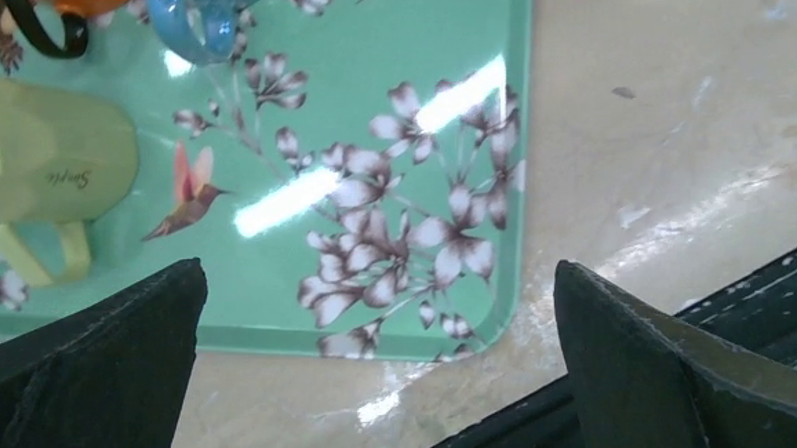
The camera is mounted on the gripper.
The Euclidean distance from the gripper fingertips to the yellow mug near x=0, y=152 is 217 millimeters.
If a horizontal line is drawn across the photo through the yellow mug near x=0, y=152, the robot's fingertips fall below it.
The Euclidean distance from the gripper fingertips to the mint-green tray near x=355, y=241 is 228 millimeters.
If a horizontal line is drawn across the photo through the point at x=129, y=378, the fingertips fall above it.
